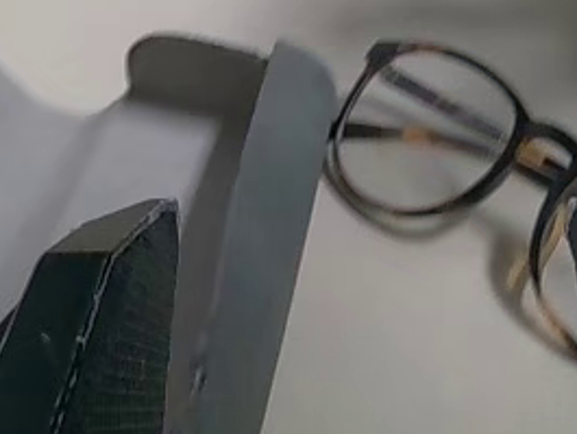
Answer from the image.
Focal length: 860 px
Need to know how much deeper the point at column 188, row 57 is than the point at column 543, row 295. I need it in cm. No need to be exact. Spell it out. Three centimetres.
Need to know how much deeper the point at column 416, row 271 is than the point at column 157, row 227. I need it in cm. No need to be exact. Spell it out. Eleven centimetres.
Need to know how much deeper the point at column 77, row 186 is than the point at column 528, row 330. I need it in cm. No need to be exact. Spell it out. Four centimetres.
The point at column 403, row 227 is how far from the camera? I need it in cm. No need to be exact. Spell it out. Twenty-two centimetres.
